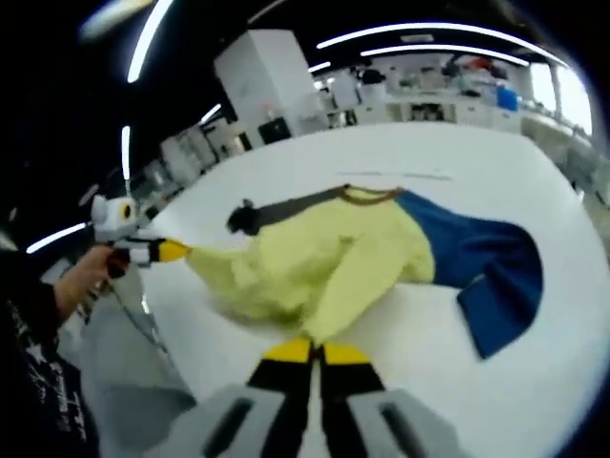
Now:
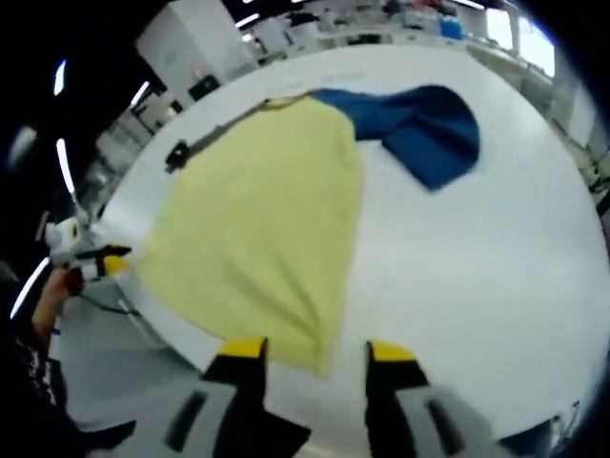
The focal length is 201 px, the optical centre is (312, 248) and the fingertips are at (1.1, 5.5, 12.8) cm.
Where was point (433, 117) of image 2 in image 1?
[508, 271]
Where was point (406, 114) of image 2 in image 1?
[485, 261]
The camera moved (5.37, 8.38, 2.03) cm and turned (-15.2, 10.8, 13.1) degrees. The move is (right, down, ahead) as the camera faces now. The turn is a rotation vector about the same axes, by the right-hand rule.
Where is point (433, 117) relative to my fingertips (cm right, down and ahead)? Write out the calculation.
Match in image 1: (508, 271)
Lens distortion: too large to triangulate
Estimated depth ≈ 16.9 cm
Right of the camera ≈ 14.4 cm
Down from the camera ≈ -15.5 cm
From the fingertips = (right, down, depth) − fingertips = (14.4, -15.5, 16.9) − (1.1, 5.5, 12.8) = (13.3, -21.0, 4.1) cm
Would the fingertips close on that exact spot? no
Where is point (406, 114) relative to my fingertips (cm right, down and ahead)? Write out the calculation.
Match in image 1: (485, 261)
Lens distortion: too large to triangulate
Estimated depth ≈ 18.3 cm
Right of the camera ≈ 11.4 cm
Down from the camera ≈ -16.2 cm
From the fingertips = (right, down, depth) − fingertips = (11.4, -16.2, 18.3) − (1.1, 5.5, 12.8) = (10.3, -21.7, 5.5) cm
Would the fingertips close on that exact spot? no
